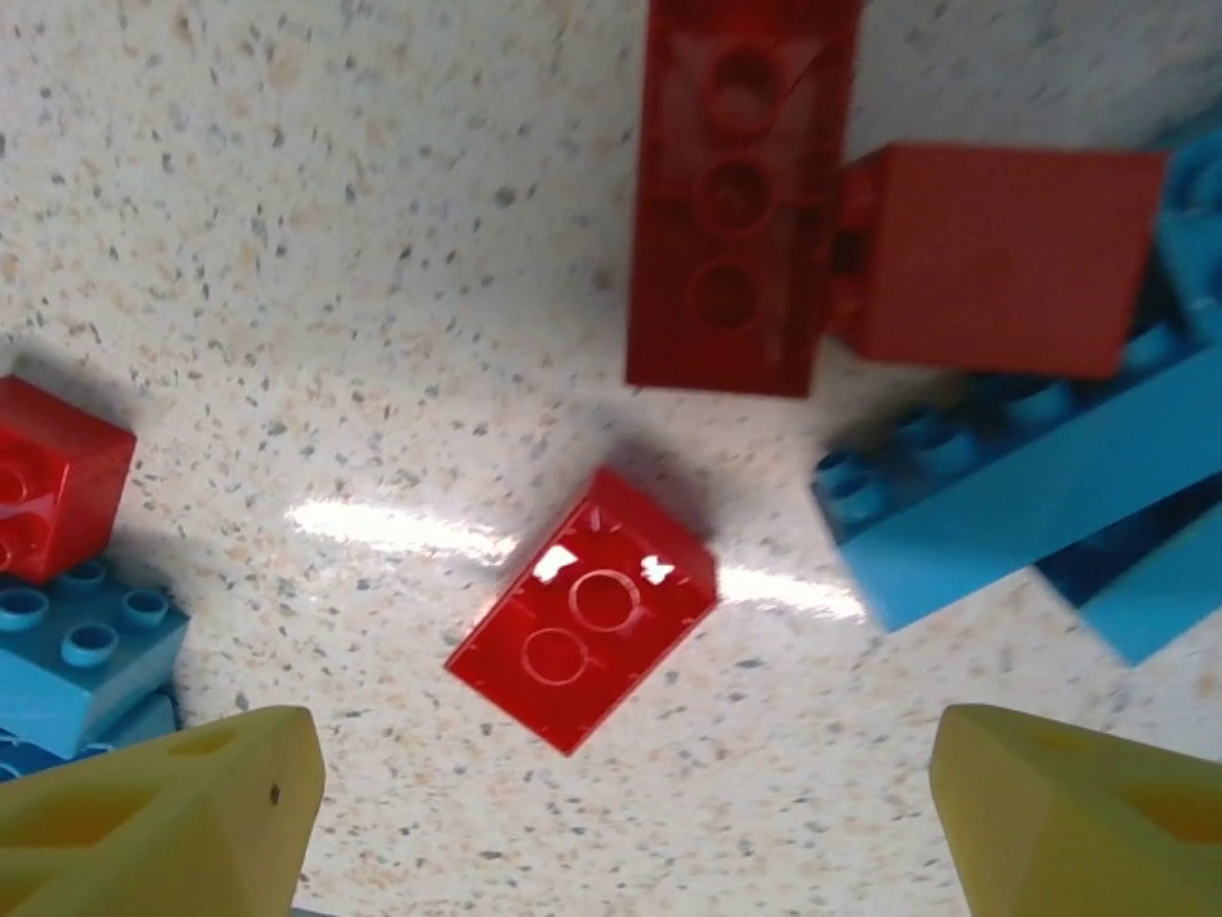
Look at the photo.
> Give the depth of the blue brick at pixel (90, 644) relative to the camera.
about 15.6 cm
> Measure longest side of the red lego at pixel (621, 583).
about 5.0 cm
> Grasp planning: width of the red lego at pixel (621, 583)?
about 3.0 cm
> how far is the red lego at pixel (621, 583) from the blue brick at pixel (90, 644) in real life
about 11.4 cm
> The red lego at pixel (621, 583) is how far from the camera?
about 14.0 cm
